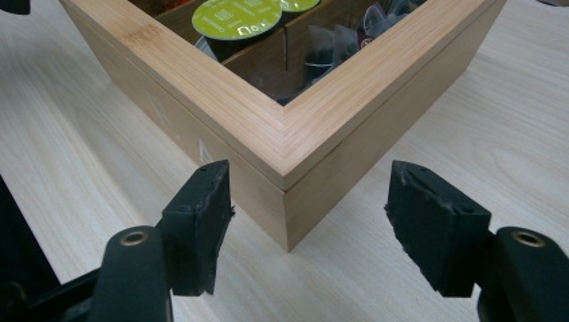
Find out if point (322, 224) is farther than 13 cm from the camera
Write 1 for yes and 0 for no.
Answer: 1
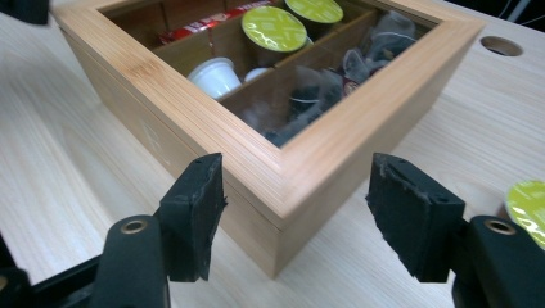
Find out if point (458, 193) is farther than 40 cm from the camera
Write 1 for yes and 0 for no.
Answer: 0
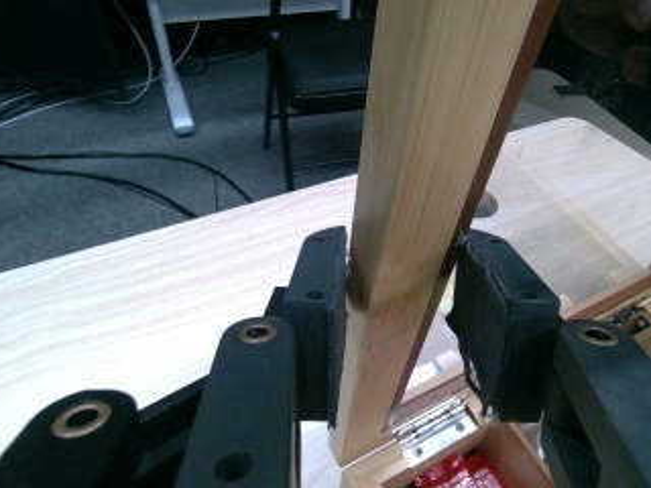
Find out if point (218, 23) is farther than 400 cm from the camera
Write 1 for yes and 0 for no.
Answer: 0
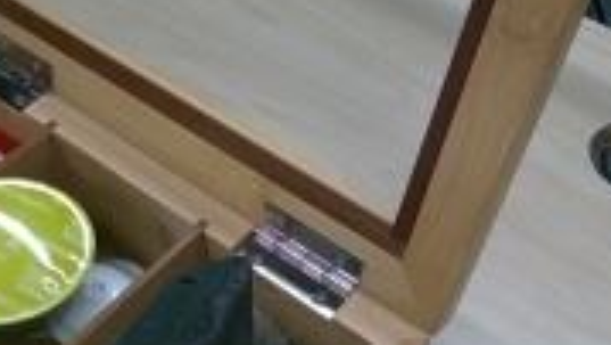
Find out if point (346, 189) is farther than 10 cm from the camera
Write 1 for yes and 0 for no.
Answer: 1
